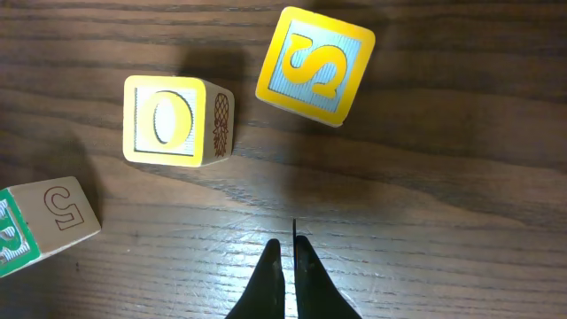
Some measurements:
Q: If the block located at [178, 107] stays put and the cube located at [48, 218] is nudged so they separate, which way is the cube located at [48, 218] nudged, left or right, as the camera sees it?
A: Left
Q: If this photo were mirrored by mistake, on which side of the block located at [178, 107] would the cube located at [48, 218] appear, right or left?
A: Right
